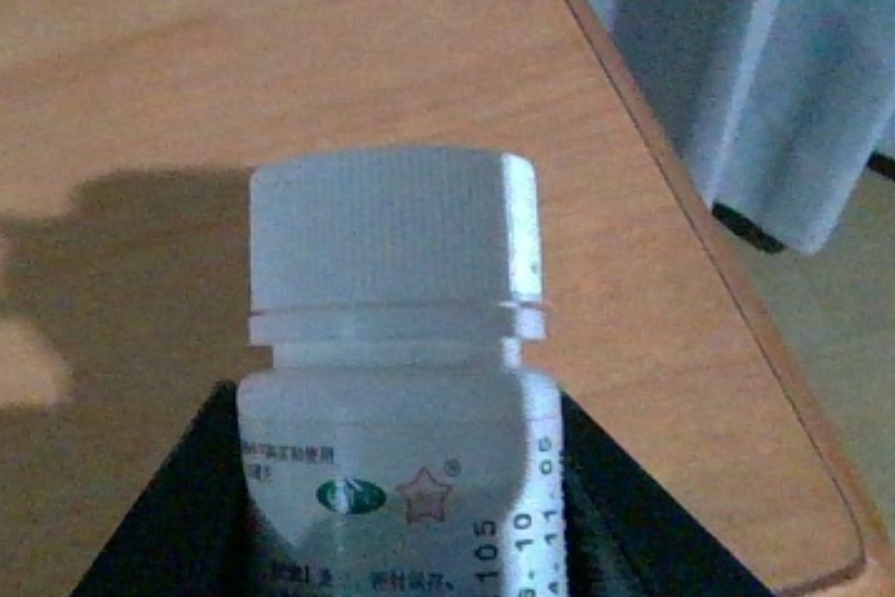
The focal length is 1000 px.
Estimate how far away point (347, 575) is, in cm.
7.6
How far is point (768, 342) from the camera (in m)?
0.20
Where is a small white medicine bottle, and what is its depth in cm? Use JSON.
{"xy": [397, 427], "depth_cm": 7.7}
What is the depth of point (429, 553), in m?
0.07
